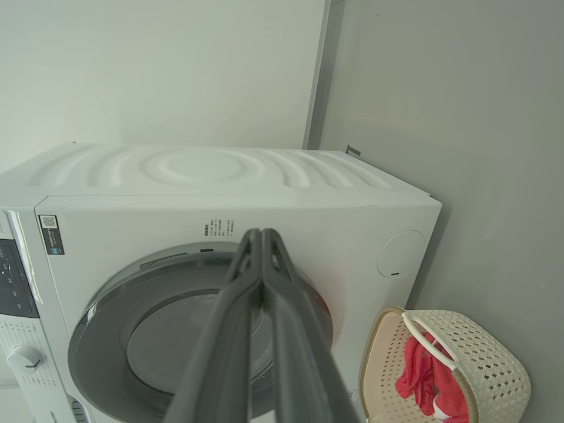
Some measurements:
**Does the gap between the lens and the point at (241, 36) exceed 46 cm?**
yes

